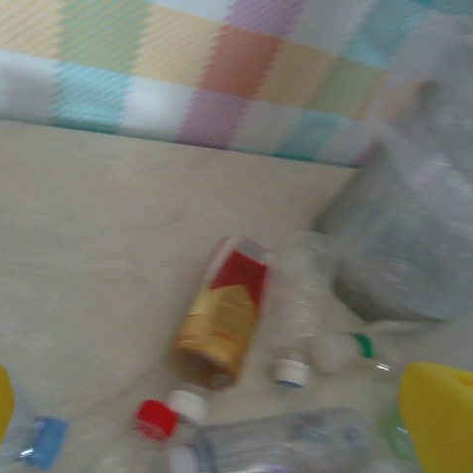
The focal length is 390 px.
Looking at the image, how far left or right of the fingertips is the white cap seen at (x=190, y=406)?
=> 0.009 m to the left.
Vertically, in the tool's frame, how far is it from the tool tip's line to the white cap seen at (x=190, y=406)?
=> Around 0.176 m down, I think.
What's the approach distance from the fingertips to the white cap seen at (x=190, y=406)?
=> Still 0.143 m.
